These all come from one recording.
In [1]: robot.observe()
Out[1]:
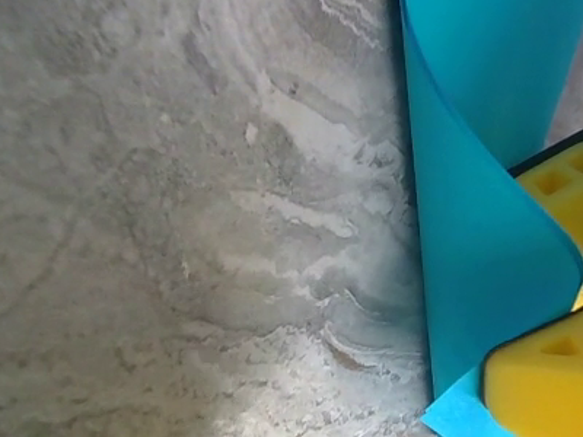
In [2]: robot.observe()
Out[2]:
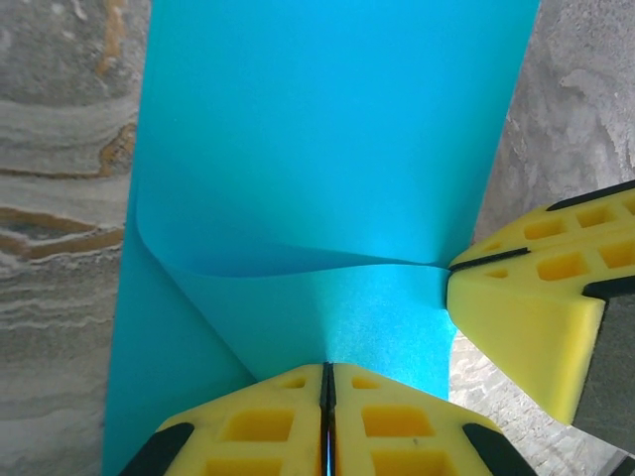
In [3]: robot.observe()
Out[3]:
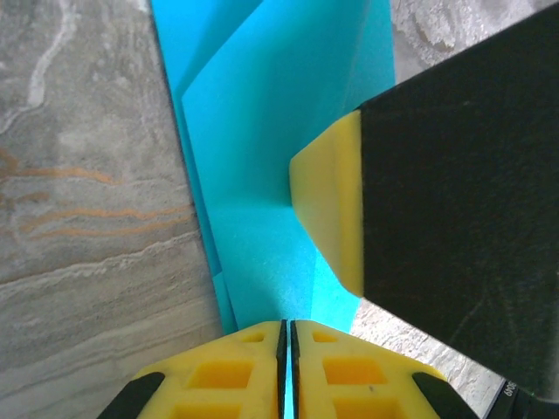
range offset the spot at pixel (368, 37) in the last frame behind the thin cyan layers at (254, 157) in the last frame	2.7 centimetres.
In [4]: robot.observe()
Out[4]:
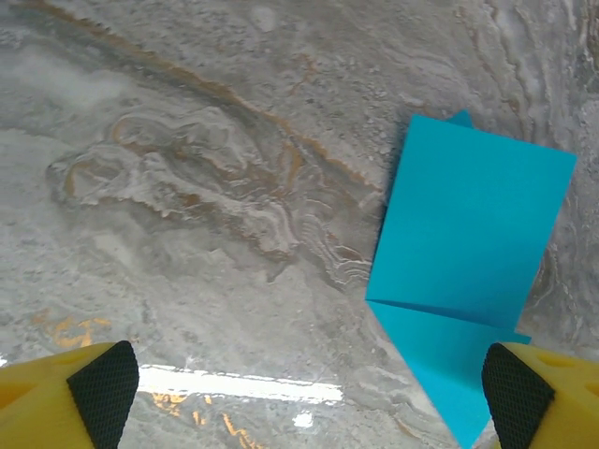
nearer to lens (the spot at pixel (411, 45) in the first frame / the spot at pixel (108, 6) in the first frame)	The spot at pixel (108, 6) in the first frame.
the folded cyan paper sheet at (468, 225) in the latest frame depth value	18.9 centimetres.
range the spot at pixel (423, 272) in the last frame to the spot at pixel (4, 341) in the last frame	18.7 centimetres.
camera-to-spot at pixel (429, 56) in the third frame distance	14.9 centimetres.
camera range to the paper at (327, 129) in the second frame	8.1 centimetres.
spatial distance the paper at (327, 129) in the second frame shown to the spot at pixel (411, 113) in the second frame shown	2.5 centimetres.
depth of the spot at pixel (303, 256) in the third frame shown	11.0 centimetres.
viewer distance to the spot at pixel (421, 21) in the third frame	14.1 centimetres.
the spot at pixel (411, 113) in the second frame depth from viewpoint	9.4 centimetres.
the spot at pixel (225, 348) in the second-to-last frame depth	7.3 centimetres.
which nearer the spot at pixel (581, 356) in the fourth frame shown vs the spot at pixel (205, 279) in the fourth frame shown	The spot at pixel (205, 279) in the fourth frame shown.
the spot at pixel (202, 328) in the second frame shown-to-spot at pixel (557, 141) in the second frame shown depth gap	6.7 centimetres.
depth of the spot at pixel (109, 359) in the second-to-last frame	7.3 centimetres.
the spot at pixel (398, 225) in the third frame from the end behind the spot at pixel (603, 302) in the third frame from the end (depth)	2.5 centimetres.
